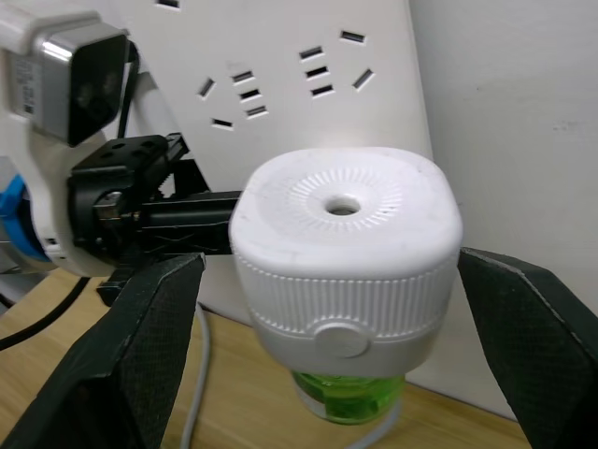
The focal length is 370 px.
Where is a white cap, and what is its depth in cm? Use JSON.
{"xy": [346, 234], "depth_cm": 8.2}
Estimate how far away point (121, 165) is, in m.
0.149
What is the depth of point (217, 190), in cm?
16.1
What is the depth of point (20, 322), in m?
0.474
